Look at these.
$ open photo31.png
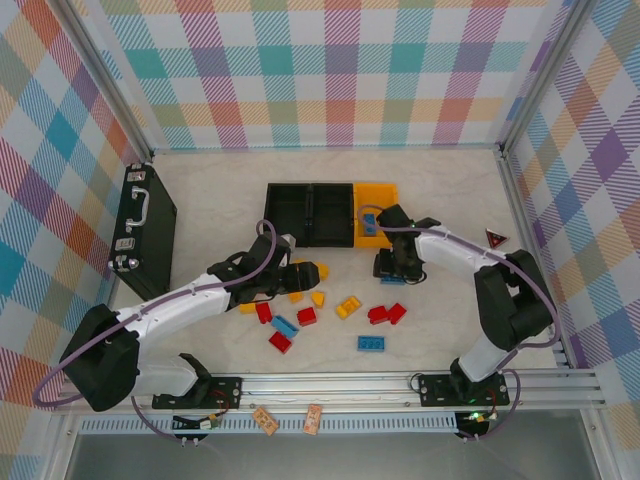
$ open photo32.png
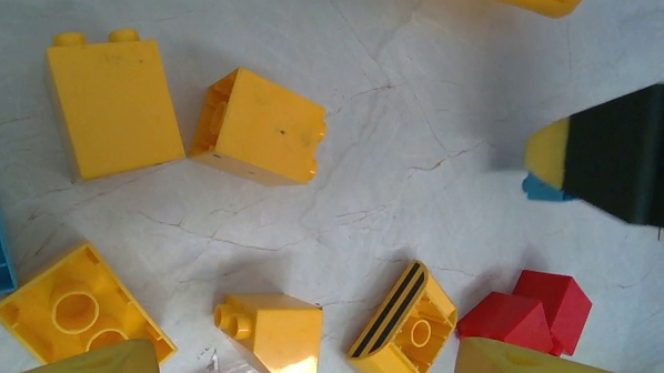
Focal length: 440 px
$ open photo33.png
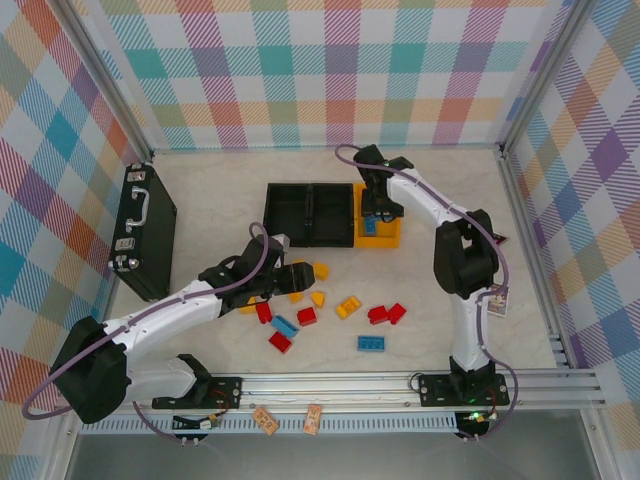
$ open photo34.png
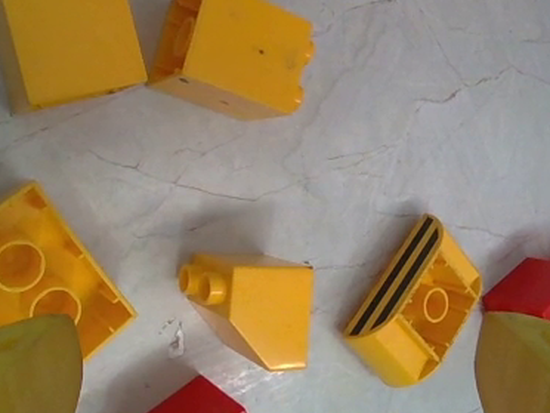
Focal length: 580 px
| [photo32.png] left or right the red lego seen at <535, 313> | Right. |
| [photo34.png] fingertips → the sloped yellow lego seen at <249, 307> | 81 mm. |
